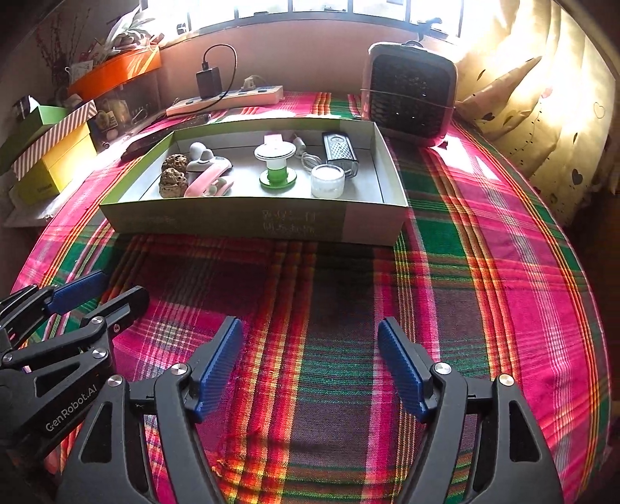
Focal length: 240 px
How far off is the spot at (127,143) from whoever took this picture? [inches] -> 13.3 inches
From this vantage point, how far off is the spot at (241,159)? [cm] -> 23.1 centimeters
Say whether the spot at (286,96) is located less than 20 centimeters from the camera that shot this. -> no
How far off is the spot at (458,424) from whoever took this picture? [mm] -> 44 millimeters
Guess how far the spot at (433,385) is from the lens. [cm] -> 6.6 centimeters
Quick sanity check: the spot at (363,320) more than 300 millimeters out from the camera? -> no
